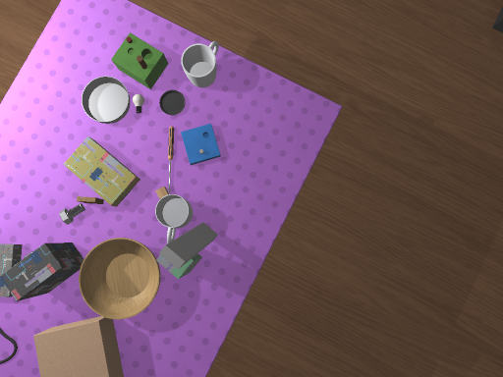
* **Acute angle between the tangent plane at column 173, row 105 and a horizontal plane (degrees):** 0
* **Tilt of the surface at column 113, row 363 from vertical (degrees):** 0
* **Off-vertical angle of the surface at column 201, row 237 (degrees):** 15
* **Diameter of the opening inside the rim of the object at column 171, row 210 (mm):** 69
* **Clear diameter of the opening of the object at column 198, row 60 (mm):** 70
